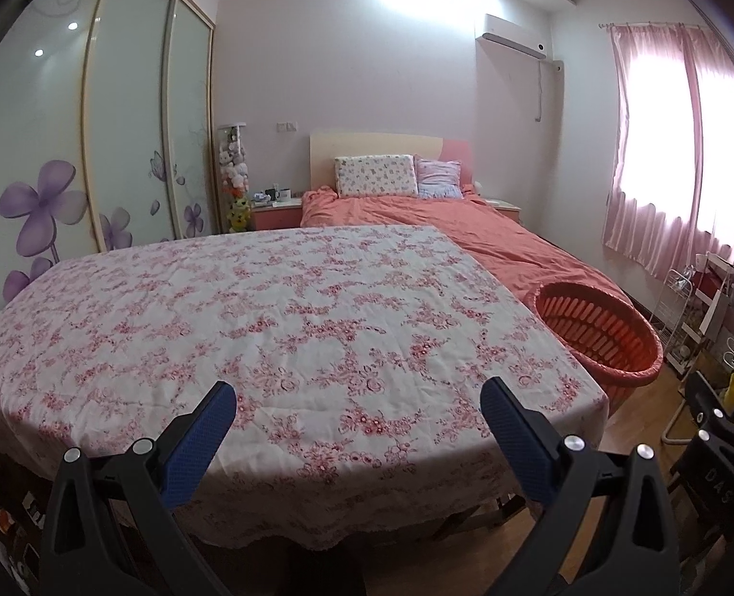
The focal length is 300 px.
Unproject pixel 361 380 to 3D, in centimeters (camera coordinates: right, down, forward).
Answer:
(-0.5, 7.5, 26.3)

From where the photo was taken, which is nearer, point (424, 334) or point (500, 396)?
point (500, 396)

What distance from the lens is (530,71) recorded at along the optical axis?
6.993ft

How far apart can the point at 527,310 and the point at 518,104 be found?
10.359 ft

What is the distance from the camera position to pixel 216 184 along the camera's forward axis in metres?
2.25

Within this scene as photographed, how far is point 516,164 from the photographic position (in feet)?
8.73

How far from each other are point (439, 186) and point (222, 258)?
226.0cm

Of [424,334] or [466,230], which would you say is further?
[466,230]

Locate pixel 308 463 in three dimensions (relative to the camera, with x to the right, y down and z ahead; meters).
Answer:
(-0.041, 0.118, 0.185)

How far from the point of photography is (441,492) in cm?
20.5

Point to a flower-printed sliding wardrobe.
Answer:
[97, 144]

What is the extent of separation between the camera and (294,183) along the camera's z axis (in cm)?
246.5

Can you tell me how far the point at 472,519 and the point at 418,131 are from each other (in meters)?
2.80

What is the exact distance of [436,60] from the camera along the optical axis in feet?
6.75

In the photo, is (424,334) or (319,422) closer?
(319,422)

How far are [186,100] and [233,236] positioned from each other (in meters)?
1.85

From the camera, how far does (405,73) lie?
210.5cm

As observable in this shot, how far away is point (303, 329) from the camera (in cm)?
32.9
